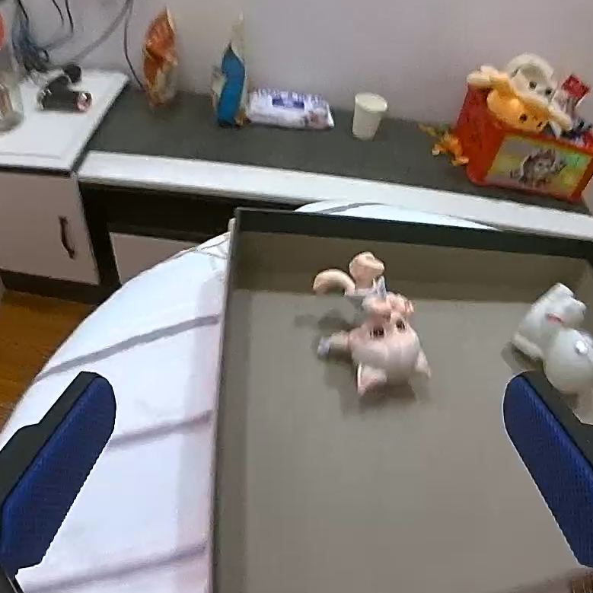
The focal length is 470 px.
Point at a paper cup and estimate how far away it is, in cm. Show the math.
Position in the image: (368, 115)
Edges: (367, 140), (371, 93)
Size in the image = √((371 − 367)² + (140 − 93)²) = 47 px
True size ≈ 11.0 cm
Distance from the camera = focal length × true size ÷ size in the image = 470 × 11.0 ÷ 47 = 110.0 cm
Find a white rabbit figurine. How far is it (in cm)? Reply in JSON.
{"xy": [551, 319], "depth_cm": 28.1}
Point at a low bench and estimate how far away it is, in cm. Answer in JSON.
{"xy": [317, 167], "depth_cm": 96.0}
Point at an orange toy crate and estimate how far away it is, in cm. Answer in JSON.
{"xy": [527, 151], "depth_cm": 95.6}
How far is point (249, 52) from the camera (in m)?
1.050
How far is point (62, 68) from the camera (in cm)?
101.7
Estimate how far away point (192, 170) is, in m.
0.893
